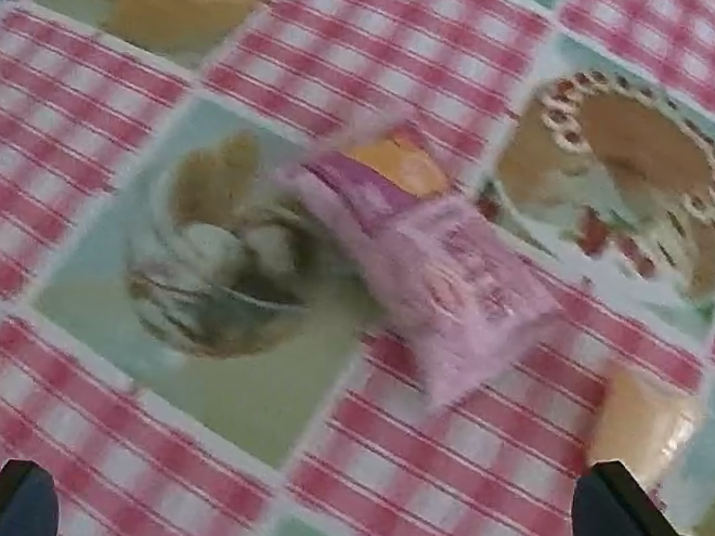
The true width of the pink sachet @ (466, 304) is 0.04 m.
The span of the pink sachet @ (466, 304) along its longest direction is 0.10 m.
